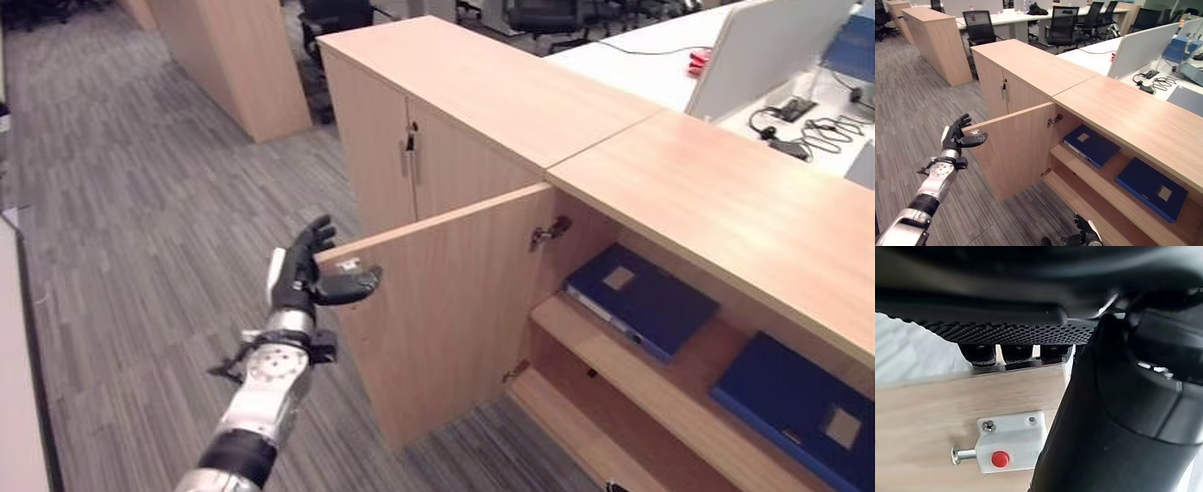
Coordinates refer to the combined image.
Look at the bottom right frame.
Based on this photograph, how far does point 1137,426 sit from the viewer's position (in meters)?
0.05

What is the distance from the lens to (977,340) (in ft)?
0.30

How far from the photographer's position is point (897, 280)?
0.06 m

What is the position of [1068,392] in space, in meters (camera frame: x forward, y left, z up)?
(0.061, -0.007, -0.006)

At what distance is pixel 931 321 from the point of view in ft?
0.22

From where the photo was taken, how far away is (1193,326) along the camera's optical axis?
5.5 centimetres

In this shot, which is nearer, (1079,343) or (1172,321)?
(1172,321)

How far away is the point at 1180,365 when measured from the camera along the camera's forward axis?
0.06 metres

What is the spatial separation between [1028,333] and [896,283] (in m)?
0.04

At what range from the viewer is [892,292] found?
58 millimetres

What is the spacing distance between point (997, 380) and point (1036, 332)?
8.7cm

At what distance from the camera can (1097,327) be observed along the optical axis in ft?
0.20

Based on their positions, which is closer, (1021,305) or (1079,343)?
(1021,305)

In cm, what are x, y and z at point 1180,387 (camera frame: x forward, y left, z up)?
(4.8, -2.6, -0.3)
